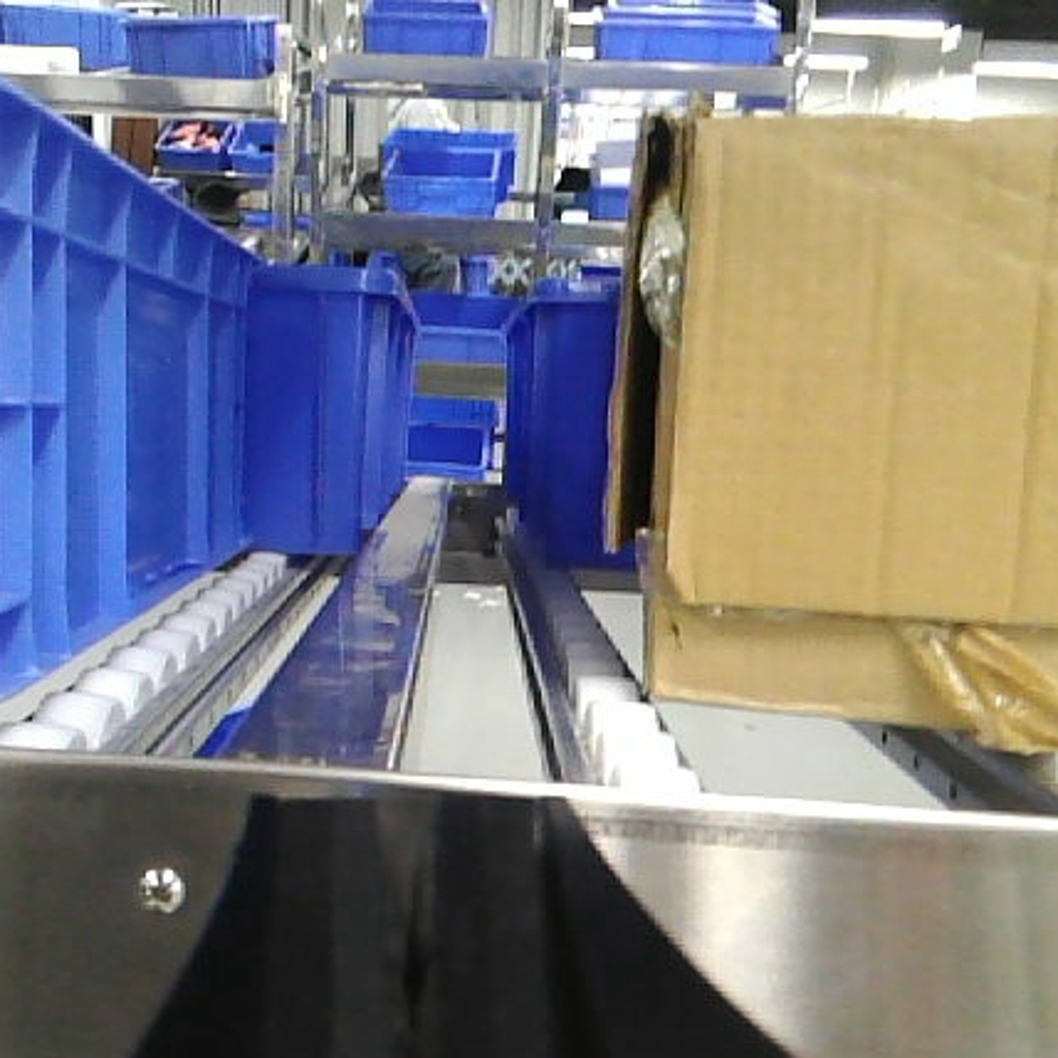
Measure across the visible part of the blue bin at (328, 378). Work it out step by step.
True size ~ 17.2 cm
Opposite edges: (321, 551), (334, 267)
Size in the image = sqrt((334 - 321)**2 + (551 - 267)**2) = 284 px
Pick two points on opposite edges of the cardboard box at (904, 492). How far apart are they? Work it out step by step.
True size ~ 19.5 cm
Opposite edges: (904, 122), (904, 723)
Size in the image = 723 - 122 = 601 px
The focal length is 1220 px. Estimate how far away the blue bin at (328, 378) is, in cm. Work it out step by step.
Distance = focal length * true size / size in the image = 1220 * 17.2 / 284 = 73.9 cm
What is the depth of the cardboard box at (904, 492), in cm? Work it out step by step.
Distance = focal length * true size / size in the image = 1220 * 19.5 / 601 = 39.6 cm
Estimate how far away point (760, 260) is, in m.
0.398
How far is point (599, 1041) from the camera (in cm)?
7.6
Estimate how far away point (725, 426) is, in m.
0.403
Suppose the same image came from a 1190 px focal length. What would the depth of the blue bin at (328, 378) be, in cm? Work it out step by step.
Distance = focal length * true size / size in the image = 1190 * 17.2 / 284 = 72.1 cm
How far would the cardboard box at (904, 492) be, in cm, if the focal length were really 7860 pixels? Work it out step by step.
Distance = focal length * true size / size in the image = 7860 * 19.5 / 601 = 255.0 cm
